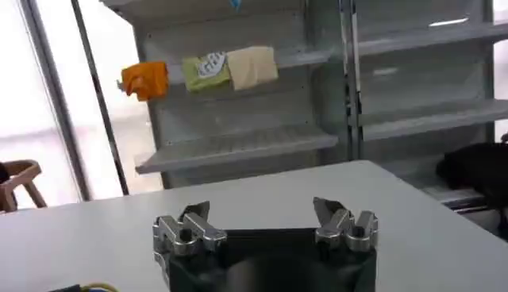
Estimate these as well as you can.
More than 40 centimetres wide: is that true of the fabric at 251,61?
No
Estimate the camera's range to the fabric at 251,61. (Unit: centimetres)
108 centimetres
